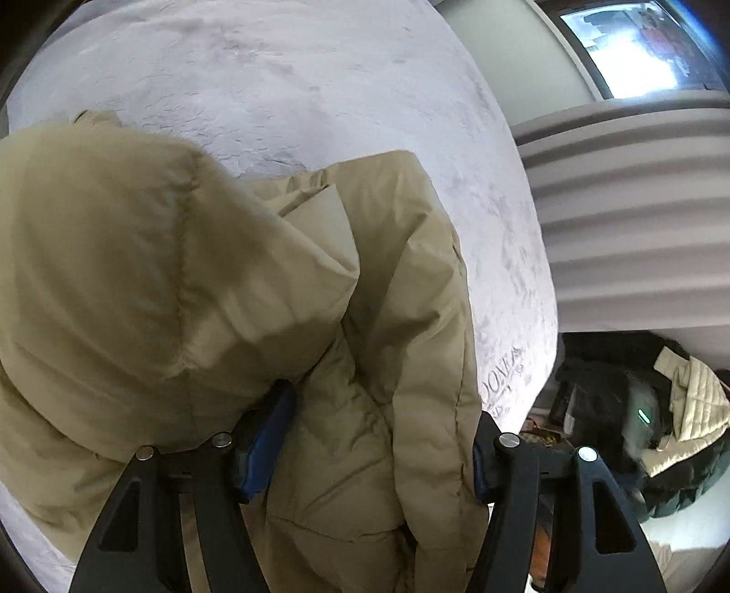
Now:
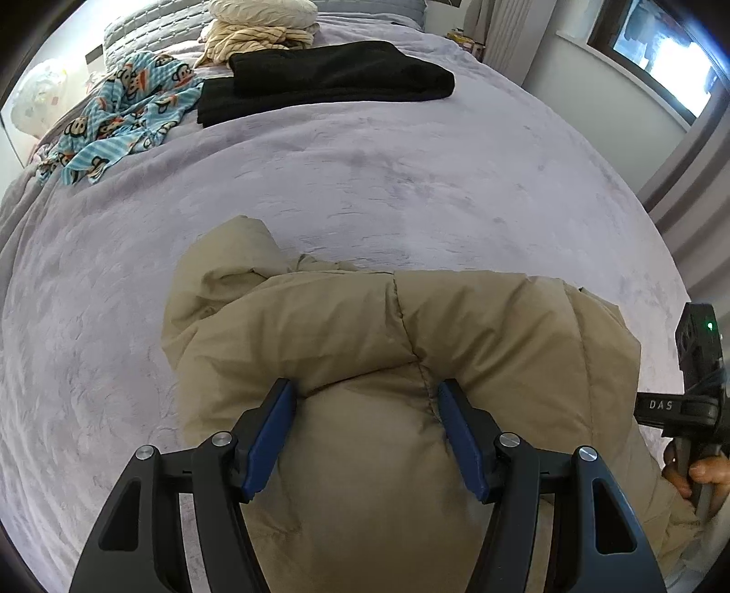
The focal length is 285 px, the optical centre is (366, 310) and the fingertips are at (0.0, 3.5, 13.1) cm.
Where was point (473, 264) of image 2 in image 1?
[265, 123]
